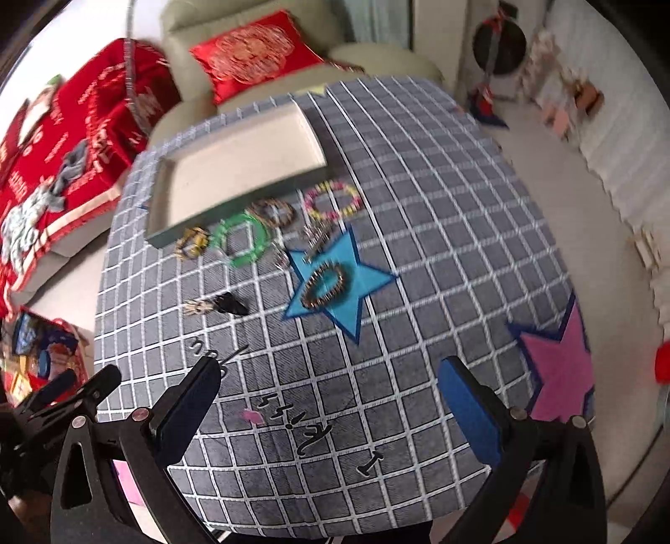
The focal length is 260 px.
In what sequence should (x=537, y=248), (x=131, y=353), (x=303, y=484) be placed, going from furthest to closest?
(x=131, y=353) → (x=537, y=248) → (x=303, y=484)

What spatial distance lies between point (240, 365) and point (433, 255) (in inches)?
9.85

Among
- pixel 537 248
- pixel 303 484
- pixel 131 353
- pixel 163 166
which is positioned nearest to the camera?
pixel 303 484

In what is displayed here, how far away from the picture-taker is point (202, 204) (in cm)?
34.8

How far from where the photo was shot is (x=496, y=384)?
0.710 ft

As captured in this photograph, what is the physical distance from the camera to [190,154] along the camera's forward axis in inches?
16.07

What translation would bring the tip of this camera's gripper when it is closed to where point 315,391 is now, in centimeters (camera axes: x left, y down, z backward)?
(1.4, 6.9, -11.4)

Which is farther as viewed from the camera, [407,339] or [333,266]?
[333,266]

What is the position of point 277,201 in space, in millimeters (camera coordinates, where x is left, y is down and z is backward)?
(70, -115, -332)

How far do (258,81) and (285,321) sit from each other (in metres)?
0.865

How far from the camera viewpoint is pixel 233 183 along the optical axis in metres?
0.353

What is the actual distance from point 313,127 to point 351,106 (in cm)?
9.3

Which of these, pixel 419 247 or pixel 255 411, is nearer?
pixel 255 411

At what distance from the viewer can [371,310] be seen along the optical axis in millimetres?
266

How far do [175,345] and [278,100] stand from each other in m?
0.510

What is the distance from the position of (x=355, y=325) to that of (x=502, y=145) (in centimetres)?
147.8

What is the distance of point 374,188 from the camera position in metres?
0.319

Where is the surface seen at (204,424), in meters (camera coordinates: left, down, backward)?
(0.143, 0.160, -0.242)

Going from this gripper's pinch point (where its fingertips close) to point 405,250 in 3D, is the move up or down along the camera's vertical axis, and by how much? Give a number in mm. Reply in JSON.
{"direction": "up", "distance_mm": 76}

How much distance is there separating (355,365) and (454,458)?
15.3cm

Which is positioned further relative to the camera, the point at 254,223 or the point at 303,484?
the point at 254,223

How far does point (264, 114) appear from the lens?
15.49 inches

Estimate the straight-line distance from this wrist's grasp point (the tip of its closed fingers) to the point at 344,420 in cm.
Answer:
14.1

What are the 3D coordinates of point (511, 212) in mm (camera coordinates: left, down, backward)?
(-255, -102, -283)

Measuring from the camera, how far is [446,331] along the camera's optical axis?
246mm

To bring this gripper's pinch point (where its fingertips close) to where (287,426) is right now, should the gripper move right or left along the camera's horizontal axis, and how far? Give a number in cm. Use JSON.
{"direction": "left", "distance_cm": 4.3}

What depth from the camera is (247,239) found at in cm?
31.6
